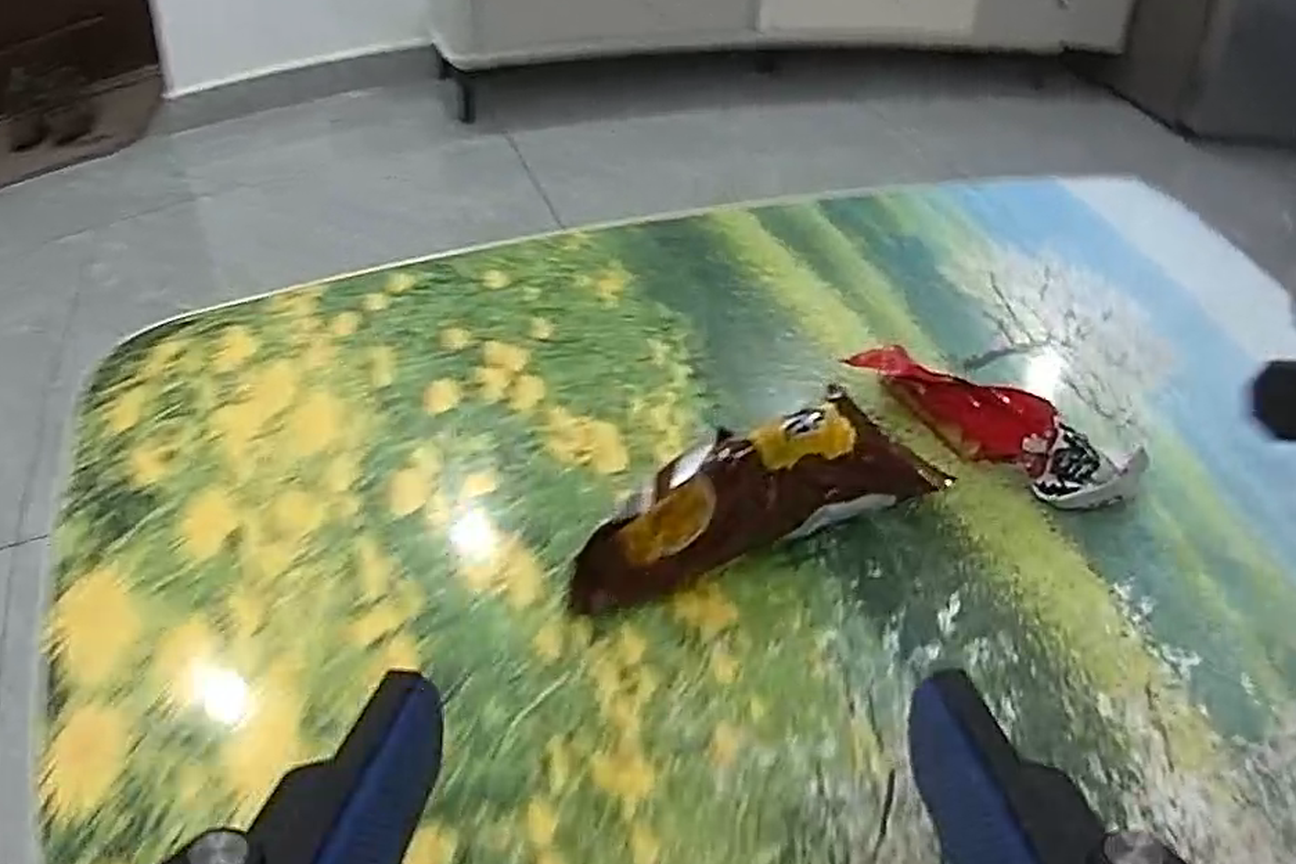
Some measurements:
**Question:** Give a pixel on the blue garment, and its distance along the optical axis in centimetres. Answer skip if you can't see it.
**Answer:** skip

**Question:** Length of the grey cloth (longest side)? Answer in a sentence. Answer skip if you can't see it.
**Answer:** skip

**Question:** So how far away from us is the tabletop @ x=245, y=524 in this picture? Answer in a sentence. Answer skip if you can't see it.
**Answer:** It's roughly 23.9 centimeters from the lens.

